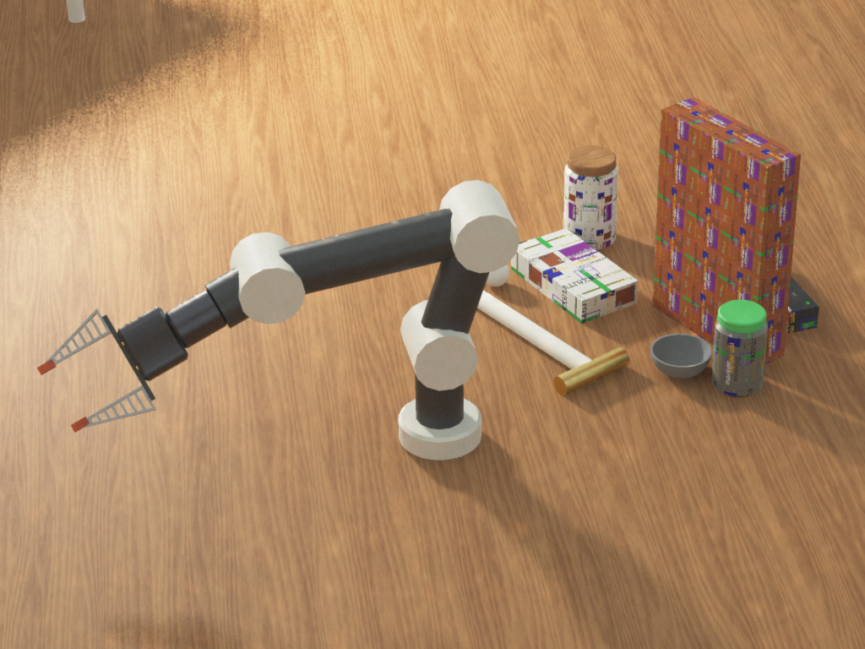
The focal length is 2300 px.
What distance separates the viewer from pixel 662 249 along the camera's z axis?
10.243ft

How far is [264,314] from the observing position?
9.164ft

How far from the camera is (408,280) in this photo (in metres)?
3.253

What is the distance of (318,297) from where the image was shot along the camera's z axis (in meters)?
3.217

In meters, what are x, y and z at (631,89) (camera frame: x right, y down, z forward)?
(0.324, -0.383, 3.743)

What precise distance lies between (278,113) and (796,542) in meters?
1.310

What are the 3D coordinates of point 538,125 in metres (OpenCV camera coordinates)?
(0.168, -0.315, 3.641)

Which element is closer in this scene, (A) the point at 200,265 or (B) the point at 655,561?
(B) the point at 655,561

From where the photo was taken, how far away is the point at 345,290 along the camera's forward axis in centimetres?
323.3

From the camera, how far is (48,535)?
2.770 meters

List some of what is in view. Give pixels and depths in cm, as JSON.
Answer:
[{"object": "box", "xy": [723, 220], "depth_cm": 299.2}]

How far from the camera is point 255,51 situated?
3.878m

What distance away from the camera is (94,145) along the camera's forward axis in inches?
141.89

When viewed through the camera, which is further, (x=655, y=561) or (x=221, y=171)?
(x=221, y=171)

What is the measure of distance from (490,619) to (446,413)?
337 mm

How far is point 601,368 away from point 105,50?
1.276 m

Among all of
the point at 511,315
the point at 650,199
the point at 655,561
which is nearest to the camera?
the point at 655,561

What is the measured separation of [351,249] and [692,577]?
562 mm
